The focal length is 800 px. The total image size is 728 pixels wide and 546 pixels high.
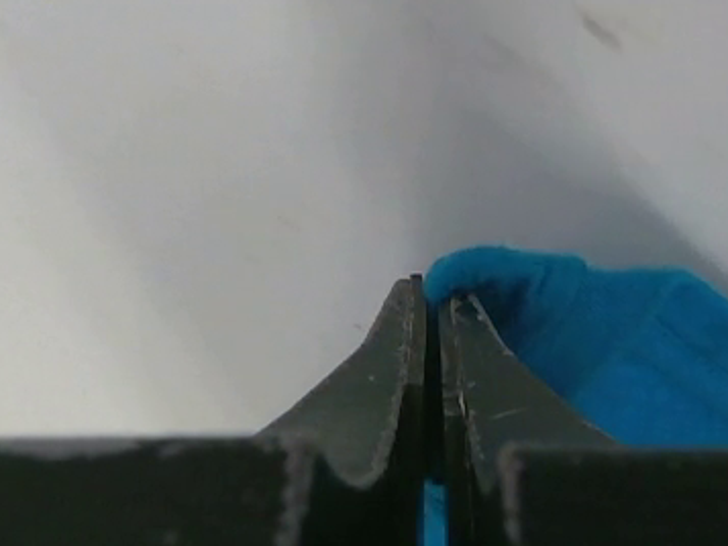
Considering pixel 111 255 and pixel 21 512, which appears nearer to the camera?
pixel 21 512

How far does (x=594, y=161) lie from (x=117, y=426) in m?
0.17

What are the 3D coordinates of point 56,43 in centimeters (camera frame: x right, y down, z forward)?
(-8.8, -6.6, 23.3)

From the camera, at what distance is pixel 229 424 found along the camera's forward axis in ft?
0.80

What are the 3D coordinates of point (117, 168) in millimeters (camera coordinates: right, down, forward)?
(-71, -31, 237)

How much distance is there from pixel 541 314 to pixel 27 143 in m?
0.17

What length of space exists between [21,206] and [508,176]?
151 mm

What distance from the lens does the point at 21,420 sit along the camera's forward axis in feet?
0.92

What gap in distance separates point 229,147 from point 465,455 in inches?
6.39

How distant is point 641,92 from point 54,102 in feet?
0.54

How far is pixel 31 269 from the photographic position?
0.26m

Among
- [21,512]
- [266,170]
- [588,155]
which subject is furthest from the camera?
[266,170]

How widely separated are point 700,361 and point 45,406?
203mm

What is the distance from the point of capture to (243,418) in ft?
0.80

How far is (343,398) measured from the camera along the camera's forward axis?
0.304ft

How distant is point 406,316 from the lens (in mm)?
122

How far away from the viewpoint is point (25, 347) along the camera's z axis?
26.9cm

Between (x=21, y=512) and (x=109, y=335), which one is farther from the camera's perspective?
(x=109, y=335)

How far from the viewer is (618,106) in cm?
18.4

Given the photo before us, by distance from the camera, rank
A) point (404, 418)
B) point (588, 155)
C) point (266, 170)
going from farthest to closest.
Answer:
point (266, 170) > point (588, 155) > point (404, 418)

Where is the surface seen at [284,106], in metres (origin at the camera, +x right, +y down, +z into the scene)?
(-0.021, -0.044, 0.212)

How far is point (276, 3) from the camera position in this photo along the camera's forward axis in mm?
206

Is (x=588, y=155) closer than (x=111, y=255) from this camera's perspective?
Yes
